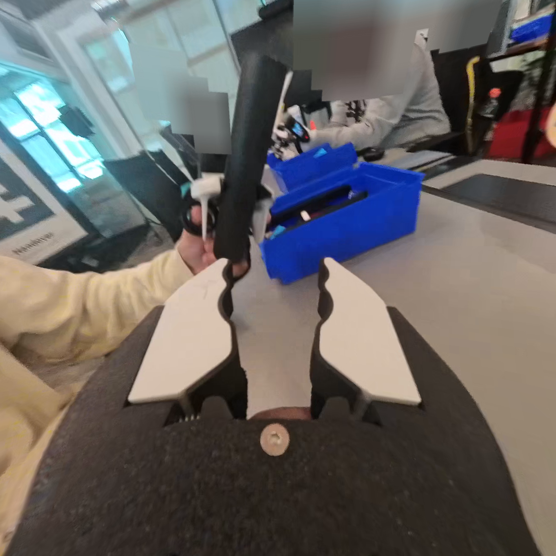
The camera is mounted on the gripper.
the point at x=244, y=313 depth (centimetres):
41.8
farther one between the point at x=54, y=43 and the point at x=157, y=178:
point at x=54, y=43
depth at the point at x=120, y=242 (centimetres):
389.3
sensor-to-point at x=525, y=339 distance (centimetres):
23.1
